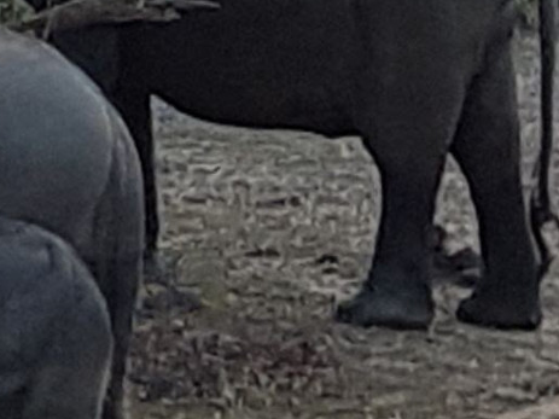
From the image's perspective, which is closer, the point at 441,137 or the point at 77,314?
the point at 77,314

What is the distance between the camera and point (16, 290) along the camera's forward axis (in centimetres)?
804

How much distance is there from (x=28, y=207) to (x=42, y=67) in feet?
1.24

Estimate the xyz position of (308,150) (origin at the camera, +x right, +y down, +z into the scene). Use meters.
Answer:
(0.14, -0.29, 16.53)

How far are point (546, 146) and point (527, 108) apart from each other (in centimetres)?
645

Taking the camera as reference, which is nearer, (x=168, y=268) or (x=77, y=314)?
(x=77, y=314)

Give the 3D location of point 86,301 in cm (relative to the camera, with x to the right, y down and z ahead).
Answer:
(-47, 22, 813)

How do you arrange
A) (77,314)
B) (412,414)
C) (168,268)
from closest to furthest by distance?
1. (77,314)
2. (412,414)
3. (168,268)

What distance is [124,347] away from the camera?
8964mm

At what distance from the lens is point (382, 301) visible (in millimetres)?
11881

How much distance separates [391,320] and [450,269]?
4.33ft

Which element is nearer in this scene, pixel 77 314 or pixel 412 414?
pixel 77 314

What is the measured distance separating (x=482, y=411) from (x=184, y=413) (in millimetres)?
972

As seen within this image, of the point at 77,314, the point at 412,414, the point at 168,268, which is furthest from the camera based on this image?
the point at 168,268

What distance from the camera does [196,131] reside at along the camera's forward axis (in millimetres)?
17078

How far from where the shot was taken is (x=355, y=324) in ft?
39.1

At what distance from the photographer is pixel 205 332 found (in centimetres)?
1170

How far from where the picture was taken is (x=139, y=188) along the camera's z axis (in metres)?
8.98

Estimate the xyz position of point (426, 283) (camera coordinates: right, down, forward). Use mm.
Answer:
(523, 262, 11915)

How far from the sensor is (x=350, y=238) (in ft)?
45.7

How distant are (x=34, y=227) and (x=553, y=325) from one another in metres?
4.30

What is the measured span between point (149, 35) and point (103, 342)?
3899 millimetres

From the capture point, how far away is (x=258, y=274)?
511 inches
